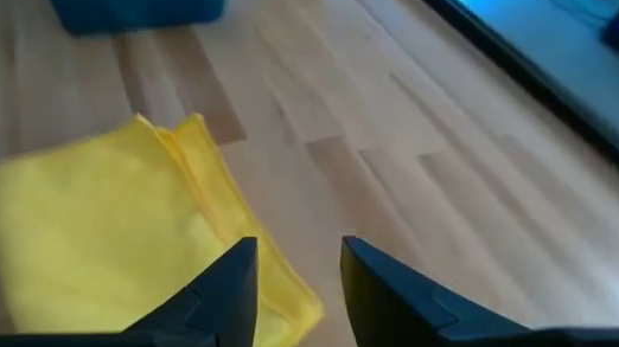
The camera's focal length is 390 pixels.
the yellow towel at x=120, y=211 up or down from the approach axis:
down
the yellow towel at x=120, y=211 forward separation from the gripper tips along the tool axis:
6.1 inches
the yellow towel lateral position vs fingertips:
left: 4.6 inches
